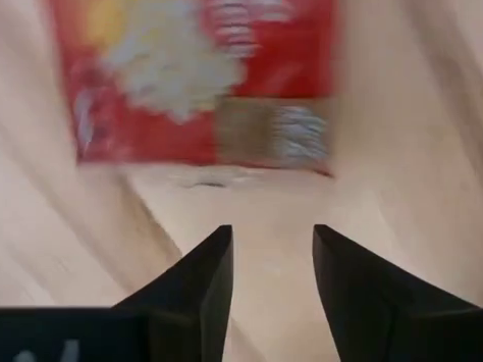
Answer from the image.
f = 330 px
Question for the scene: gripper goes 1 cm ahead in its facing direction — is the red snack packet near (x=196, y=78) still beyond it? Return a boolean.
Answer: true
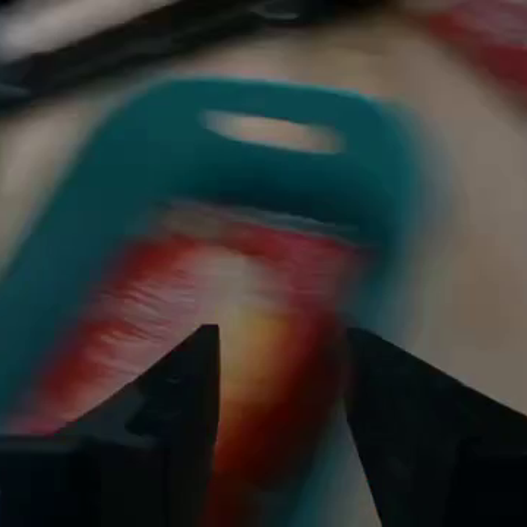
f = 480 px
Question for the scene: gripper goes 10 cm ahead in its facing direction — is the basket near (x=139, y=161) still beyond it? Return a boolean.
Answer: true
